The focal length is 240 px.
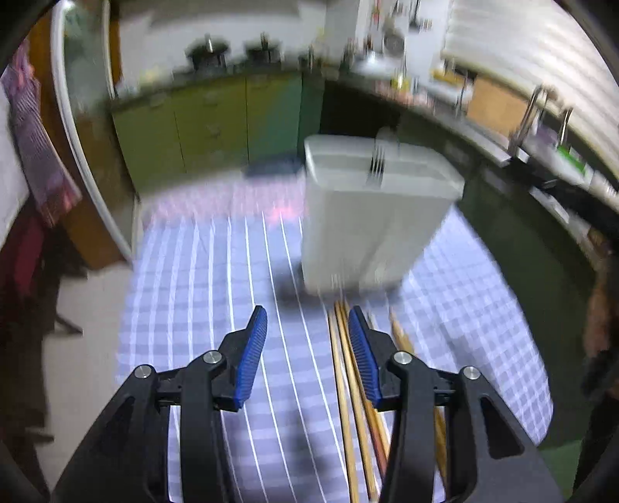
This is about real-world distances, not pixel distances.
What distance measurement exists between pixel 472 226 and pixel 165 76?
6.383 feet

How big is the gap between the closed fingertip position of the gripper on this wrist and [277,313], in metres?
0.145

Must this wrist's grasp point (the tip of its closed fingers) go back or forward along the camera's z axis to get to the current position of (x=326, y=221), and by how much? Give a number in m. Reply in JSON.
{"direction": "forward", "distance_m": 0.060}

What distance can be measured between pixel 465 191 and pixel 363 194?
0.785 meters

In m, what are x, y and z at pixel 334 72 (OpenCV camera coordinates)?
(0.186, -1.229, 1.261)

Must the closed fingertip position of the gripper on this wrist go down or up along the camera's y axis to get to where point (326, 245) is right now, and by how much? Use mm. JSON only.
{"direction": "up", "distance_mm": 43}

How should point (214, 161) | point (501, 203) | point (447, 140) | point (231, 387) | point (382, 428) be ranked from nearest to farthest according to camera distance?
point (231, 387)
point (382, 428)
point (501, 203)
point (447, 140)
point (214, 161)

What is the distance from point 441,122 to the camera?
687mm

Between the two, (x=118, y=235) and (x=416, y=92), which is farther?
(x=416, y=92)

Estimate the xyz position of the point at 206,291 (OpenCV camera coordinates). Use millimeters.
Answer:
(-125, 46, 275)

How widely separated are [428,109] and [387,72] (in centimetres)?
57.4

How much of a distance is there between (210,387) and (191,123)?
1615 mm

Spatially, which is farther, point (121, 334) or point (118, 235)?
point (118, 235)

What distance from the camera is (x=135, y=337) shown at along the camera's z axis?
0.725 feet

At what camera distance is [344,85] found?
1.032 m

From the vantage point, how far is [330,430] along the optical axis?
0.187 metres

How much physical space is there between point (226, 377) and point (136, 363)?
0.763ft

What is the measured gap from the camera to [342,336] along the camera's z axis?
0.253 m

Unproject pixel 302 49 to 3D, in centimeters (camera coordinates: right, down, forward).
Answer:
(-4.0, -180.2, 151.8)

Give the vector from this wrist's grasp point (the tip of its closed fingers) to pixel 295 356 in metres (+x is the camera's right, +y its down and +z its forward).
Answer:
(-0.012, 0.073, 0.106)

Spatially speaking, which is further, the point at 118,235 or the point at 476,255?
the point at 118,235

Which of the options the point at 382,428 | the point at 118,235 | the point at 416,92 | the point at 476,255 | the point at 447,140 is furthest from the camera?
the point at 416,92

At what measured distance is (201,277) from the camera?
0.288 metres

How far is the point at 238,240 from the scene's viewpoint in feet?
1.090

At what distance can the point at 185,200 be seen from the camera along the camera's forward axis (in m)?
0.387

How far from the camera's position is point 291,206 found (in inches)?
15.33

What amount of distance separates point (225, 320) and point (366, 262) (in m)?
0.169
